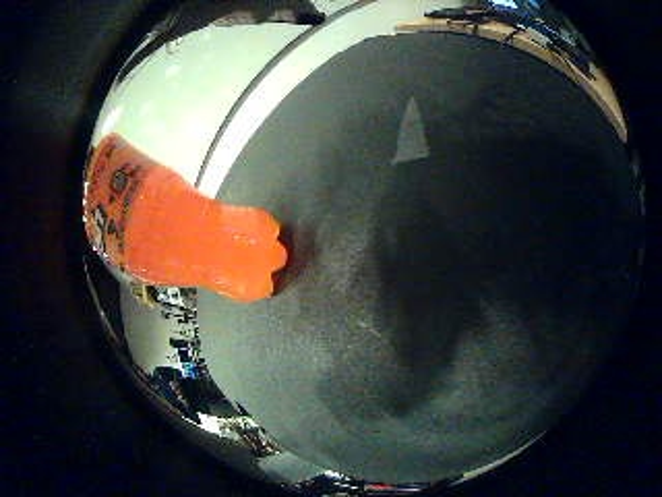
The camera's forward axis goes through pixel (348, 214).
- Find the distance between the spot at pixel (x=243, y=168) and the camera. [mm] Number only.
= 374
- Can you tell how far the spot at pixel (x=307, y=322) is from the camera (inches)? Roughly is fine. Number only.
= 3
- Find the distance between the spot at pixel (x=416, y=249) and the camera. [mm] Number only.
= 66
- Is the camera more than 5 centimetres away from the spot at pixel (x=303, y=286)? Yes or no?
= yes
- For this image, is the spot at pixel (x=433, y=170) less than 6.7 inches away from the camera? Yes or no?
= yes
